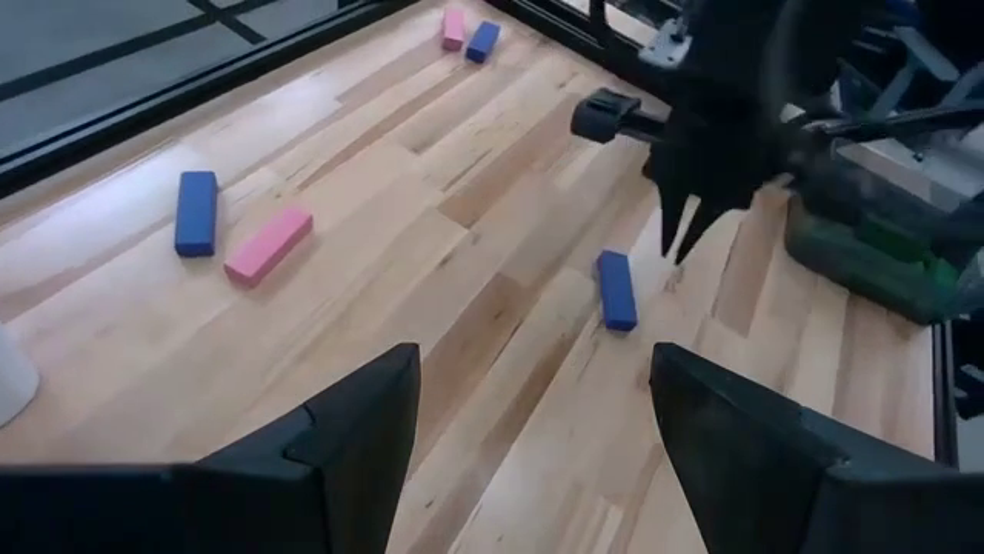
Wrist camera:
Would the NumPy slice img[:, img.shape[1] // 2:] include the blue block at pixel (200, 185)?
No.
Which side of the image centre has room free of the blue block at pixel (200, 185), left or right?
Right.
